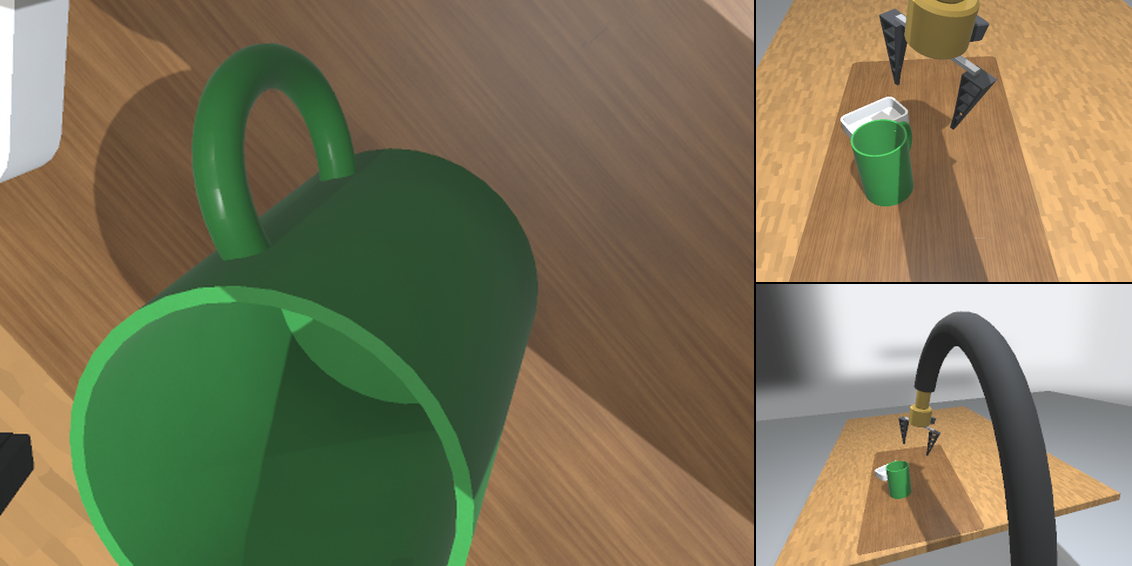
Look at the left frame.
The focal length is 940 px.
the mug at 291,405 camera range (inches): 10
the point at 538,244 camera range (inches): 10
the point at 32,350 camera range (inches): 13
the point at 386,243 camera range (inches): 8
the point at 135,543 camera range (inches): 8
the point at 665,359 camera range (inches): 10
